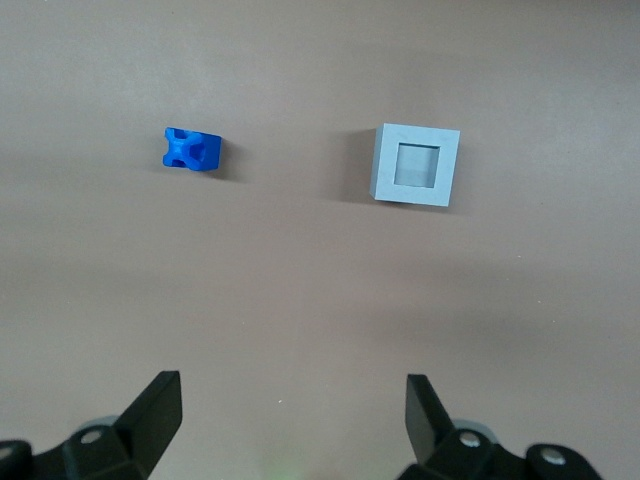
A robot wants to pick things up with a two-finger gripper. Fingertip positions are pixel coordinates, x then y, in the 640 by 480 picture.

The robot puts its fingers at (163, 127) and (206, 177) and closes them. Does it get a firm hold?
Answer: Yes

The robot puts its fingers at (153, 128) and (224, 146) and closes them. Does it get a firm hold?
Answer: Yes

